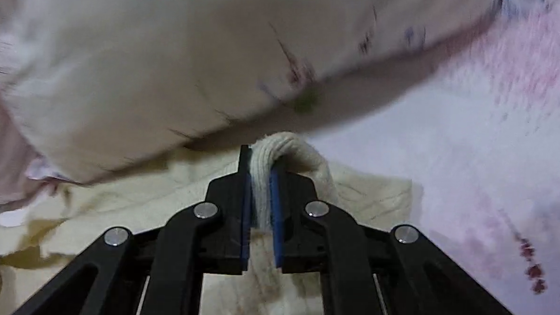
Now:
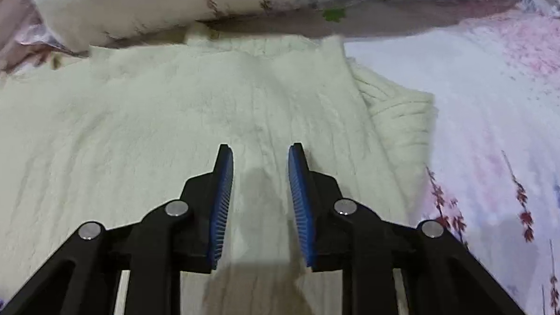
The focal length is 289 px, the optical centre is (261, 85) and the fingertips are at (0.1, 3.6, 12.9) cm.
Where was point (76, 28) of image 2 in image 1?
[73, 165]
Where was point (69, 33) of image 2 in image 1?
[69, 169]
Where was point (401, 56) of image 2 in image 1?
[378, 139]
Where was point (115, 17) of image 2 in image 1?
[102, 155]
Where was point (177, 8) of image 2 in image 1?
[152, 142]
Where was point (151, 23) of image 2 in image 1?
[134, 156]
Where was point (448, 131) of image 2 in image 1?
[436, 210]
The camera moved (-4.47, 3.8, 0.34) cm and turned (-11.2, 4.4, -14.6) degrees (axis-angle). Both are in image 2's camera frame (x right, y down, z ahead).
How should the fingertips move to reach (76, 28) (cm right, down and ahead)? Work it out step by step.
Same point in image 1: (73, 165)
Lens distortion: too large to triangulate
Depth by eye: about 23.9 cm
Right of the camera: about -18.3 cm
Down from the camera: about -5.6 cm
From the fingertips = (right, down, depth) - fingertips = (-18.3, -5.6, 23.9) - (0.1, 3.6, 12.9) = (-18.4, -9.2, 11.0) cm
Between the fingers? no
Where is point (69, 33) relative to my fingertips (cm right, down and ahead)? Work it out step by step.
Same point in image 1: (69, 169)
Lens distortion: too large to triangulate
Depth by eye: about 24.7 cm
Right of the camera: about -19.8 cm
Down from the camera: about -5.3 cm
From the fingertips = (right, down, depth) - fingertips = (-19.8, -5.3, 24.7) - (0.1, 3.6, 12.9) = (-19.9, -8.9, 11.8) cm
Between the fingers? no
